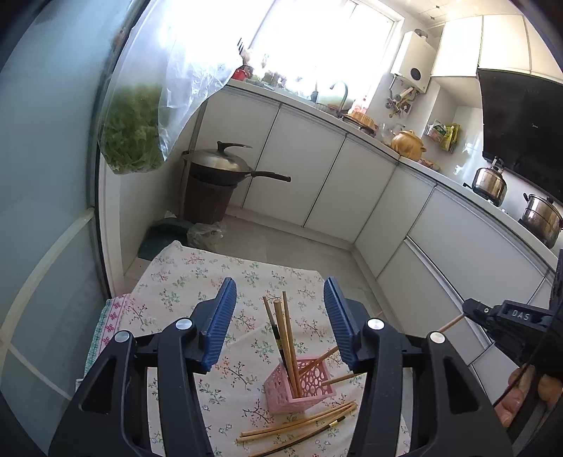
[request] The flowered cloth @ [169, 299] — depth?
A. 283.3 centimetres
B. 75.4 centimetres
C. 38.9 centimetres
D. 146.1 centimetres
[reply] C
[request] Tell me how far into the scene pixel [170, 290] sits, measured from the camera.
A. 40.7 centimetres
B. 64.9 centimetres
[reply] A
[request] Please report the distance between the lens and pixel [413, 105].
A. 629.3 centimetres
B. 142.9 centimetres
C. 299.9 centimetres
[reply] B
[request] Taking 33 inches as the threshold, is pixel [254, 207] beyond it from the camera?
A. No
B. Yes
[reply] B
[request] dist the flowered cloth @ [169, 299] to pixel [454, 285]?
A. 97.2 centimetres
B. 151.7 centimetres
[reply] A
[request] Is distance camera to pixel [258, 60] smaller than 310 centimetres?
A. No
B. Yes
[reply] B
